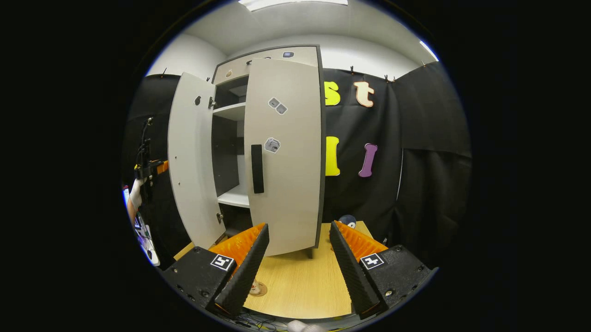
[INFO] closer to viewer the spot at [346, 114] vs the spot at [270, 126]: the spot at [270, 126]
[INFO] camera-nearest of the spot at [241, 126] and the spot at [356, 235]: the spot at [356, 235]
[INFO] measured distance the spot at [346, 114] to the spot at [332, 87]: 10.8 in
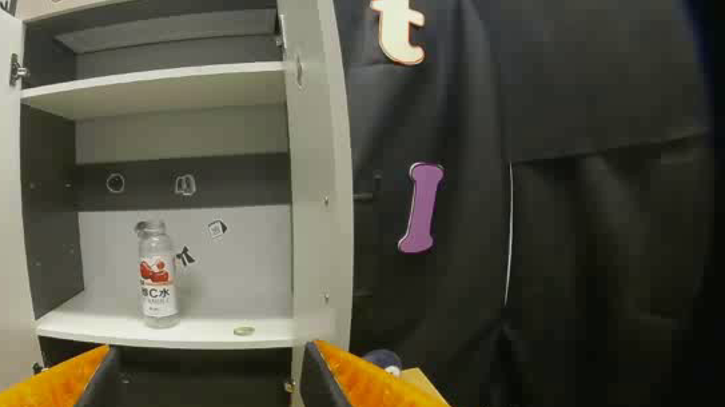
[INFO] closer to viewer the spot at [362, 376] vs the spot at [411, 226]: the spot at [362, 376]
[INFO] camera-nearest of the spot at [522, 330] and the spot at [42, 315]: the spot at [42, 315]
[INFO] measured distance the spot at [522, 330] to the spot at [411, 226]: 22.1 in
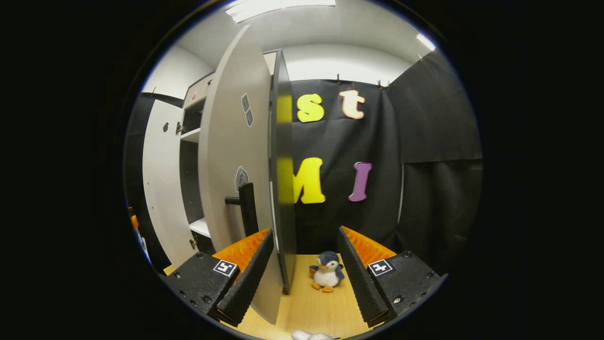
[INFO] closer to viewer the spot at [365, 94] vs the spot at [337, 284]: the spot at [337, 284]
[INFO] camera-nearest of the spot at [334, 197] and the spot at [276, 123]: the spot at [276, 123]
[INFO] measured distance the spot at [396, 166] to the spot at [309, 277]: 35.8 in
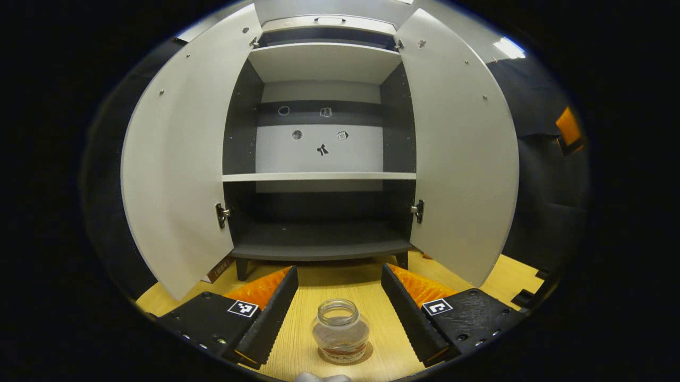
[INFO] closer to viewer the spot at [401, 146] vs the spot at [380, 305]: the spot at [380, 305]
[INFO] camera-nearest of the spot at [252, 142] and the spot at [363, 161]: the spot at [252, 142]
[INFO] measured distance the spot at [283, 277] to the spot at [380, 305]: 12.9 in
